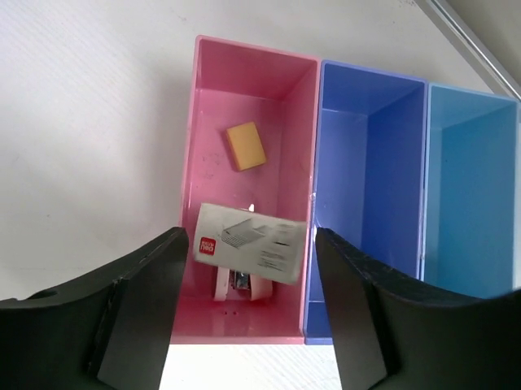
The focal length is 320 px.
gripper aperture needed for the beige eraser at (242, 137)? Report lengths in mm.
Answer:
21 millimetres.
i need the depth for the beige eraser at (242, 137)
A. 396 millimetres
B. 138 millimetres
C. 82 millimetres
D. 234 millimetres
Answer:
D. 234 millimetres
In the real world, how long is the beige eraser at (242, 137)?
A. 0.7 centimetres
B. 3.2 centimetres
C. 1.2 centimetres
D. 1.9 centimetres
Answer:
B. 3.2 centimetres
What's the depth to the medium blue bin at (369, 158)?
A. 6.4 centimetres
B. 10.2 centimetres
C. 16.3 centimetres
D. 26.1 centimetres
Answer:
D. 26.1 centimetres
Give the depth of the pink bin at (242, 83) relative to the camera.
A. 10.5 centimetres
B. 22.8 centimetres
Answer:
B. 22.8 centimetres
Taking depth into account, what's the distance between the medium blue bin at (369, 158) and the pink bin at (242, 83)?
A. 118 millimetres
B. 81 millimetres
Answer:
A. 118 millimetres
